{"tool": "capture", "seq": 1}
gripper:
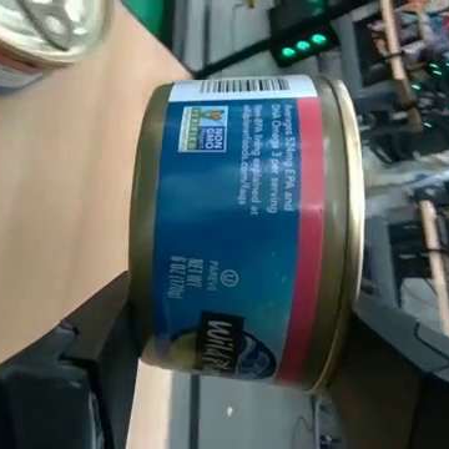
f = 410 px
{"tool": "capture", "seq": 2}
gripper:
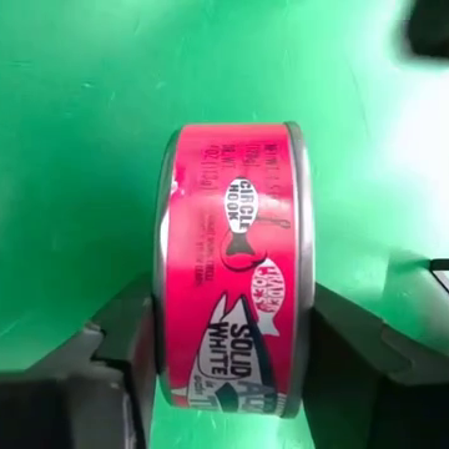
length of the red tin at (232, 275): 6.9 centimetres
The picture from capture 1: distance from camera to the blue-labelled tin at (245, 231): 8.2 centimetres
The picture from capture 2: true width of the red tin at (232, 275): 3.4 centimetres
